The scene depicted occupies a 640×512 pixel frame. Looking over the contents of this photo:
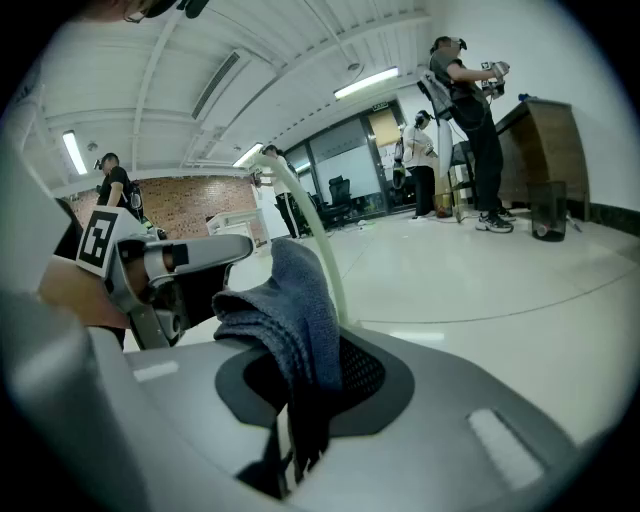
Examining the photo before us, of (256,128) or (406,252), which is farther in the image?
(256,128)

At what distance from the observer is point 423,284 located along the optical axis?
0.431 metres

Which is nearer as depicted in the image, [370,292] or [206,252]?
[206,252]

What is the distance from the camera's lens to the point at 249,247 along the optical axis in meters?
0.152

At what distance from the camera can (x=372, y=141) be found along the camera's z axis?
2.955 meters

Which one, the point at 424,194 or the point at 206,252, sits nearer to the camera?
the point at 206,252

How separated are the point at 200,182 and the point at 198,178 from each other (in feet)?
0.452

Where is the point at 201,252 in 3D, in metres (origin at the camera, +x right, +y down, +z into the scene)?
(-0.112, 0.001, 0.121)

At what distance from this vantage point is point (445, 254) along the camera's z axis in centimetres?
57.6

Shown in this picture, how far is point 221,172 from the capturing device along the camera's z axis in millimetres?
3919

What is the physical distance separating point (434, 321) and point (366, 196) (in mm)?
3639

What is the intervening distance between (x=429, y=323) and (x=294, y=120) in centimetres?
449.8

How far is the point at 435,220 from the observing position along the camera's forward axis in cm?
136.2

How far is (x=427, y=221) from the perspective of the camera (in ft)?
4.668

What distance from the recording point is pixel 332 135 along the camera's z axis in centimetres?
338.4

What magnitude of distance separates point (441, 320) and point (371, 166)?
12.240ft

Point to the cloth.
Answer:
(295, 301)

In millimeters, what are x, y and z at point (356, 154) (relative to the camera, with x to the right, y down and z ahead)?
(868, -2368, 3257)
